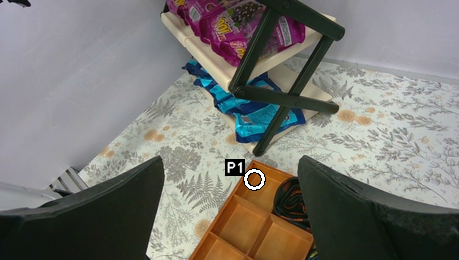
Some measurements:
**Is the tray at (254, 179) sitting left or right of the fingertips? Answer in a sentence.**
The tray at (254, 179) is positioned to the gripper's right.

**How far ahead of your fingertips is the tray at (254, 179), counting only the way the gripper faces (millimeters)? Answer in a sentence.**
Counting only the direction the gripper points, the tray at (254, 179) is ahead of the jaw tips by 176 millimetres.

